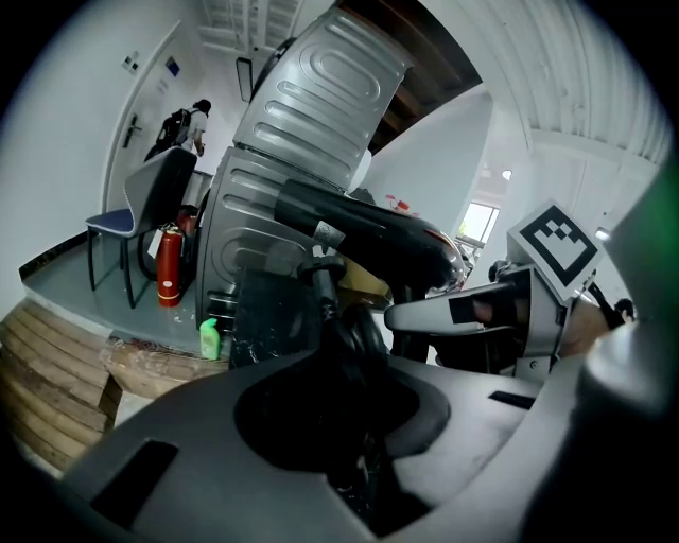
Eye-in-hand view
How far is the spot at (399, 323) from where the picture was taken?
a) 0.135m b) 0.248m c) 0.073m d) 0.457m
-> a
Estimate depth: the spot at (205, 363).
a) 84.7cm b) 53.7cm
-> b
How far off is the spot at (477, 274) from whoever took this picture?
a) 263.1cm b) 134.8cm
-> b
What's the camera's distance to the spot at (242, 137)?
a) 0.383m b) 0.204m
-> a
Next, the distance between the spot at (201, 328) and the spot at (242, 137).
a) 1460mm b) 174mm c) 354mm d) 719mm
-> d
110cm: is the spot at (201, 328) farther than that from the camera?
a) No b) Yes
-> a
